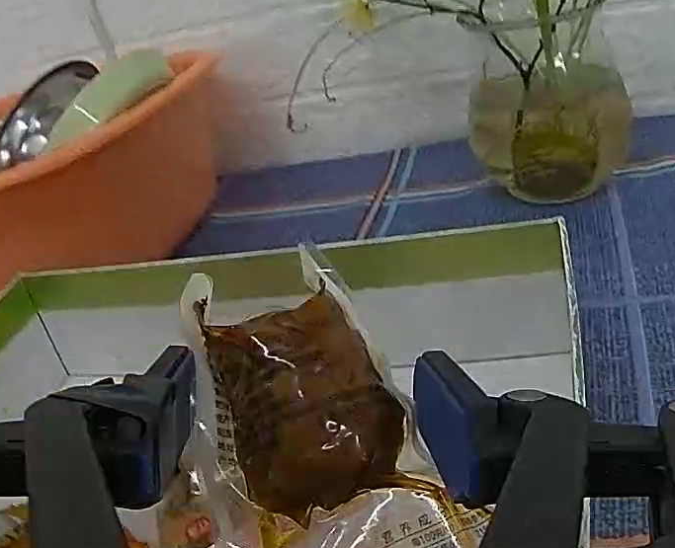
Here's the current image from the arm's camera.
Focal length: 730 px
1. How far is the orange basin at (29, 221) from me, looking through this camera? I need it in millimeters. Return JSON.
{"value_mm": 394}
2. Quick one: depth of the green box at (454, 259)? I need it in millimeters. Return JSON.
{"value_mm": 300}
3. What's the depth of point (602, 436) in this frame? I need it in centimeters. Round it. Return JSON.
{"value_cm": 9}
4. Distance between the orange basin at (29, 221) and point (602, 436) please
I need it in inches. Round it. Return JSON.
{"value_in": 15}
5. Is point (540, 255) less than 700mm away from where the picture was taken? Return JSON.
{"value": true}
